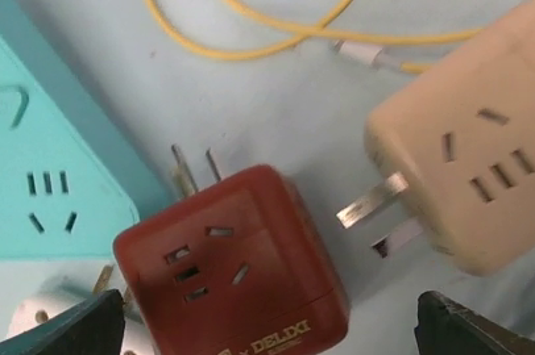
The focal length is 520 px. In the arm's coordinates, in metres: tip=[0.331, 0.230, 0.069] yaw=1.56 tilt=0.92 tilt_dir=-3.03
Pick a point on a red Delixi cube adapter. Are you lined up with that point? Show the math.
Red Delixi cube adapter: pixel (229, 272)
Going straight down, the gripper lands at: (267, 301)
Gap right in the image ≈ -0.010 m
Gap up in the image ≈ 0.009 m
Image right, in the arm's axes = (cos(yaw), sin(yaw)) = (cos(1.56), sin(1.56)) = (0.011, 1.000)
Image up, in the arm's axes = (-sin(yaw), cos(yaw)) = (-1.000, 0.011)
Move = gap right × image right + gap up × image up = -0.010 × (0.011, 1.000) + 0.009 × (-1.000, 0.011) = (-0.009, -0.010) m
Goal = tip + move = (0.331, 0.230) + (-0.009, -0.010) = (0.322, 0.220) m
Length of the move = √((-0.009)² + (-0.010)²) = 0.013 m
Lined up (within 0.02 m)? 0.013 < 0.02, so yes
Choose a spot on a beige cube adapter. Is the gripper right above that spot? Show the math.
Beige cube adapter: pixel (517, 134)
Going straight down, the gripper lands at: (267, 301)
Gap right in the image ≈ 0.068 m
Gap up in the image ≈ 0.044 m
Image right, in the arm's axes = (cos(yaw), sin(yaw)) = (cos(1.56), sin(1.56)) = (0.011, 1.000)
Image up, in the arm's axes = (-sin(yaw), cos(yaw)) = (-1.000, 0.011)
Move = gap right × image right + gap up × image up = 0.068 × (0.011, 1.000) + 0.044 × (-1.000, 0.011) = (-0.043, 0.068) m
Goal = tip + move = (0.331, 0.230) + (-0.043, 0.068) = (0.288, 0.298) m
Length of the move = √((-0.043)² + 0.068²) = 0.080 m
Lined up (within 0.02 m)? 0.080 ≥ 0.02, so no
